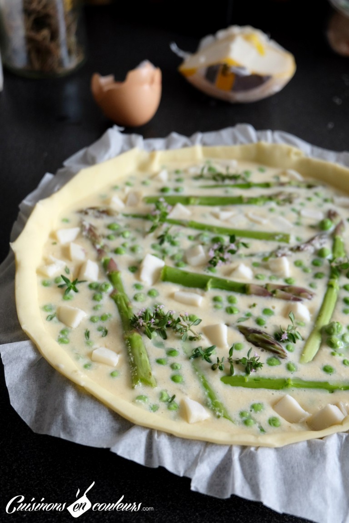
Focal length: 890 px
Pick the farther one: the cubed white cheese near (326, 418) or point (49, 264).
Point (49, 264).
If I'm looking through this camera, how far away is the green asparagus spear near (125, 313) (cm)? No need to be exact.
Around 54 centimeters.
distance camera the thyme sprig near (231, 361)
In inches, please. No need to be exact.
Around 20 inches.
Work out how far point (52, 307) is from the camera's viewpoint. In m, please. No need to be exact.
Around 0.54 meters.
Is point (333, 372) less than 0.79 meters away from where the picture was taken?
Yes.
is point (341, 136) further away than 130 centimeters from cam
No.
